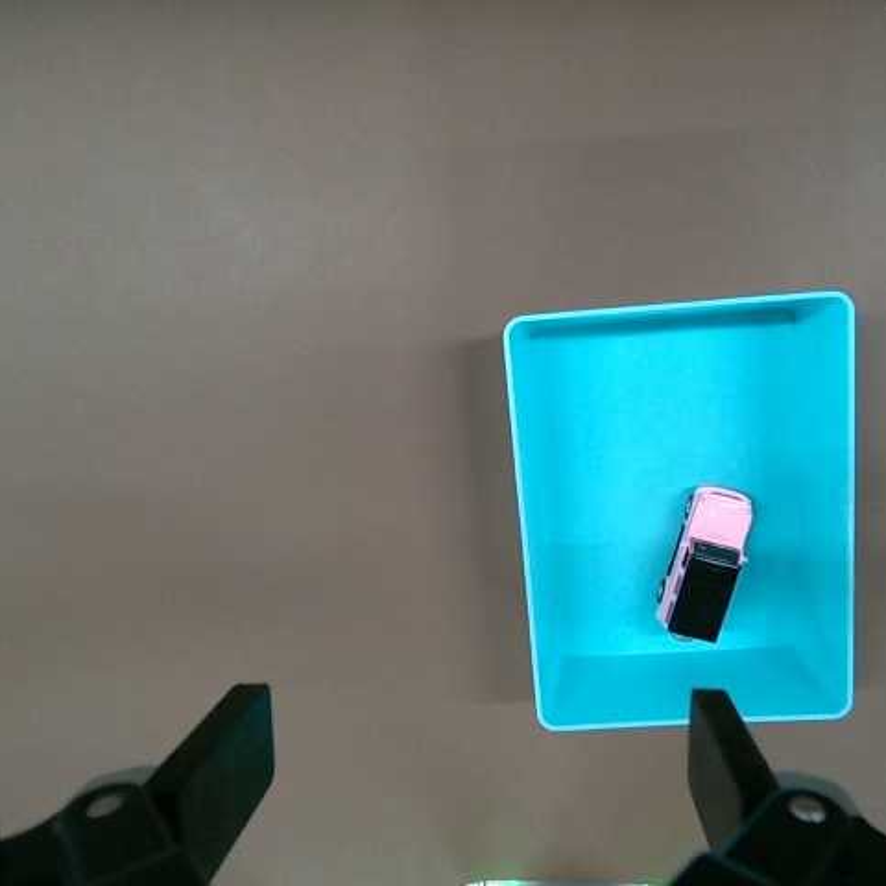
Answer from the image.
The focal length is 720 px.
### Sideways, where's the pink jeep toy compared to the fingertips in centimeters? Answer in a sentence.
Lining my fingers up with the pink jeep toy takes a sideways move of 14.5 centimetres to the right.

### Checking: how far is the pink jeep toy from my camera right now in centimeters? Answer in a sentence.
From the lens, the pink jeep toy is about 57.0 centimetres away.

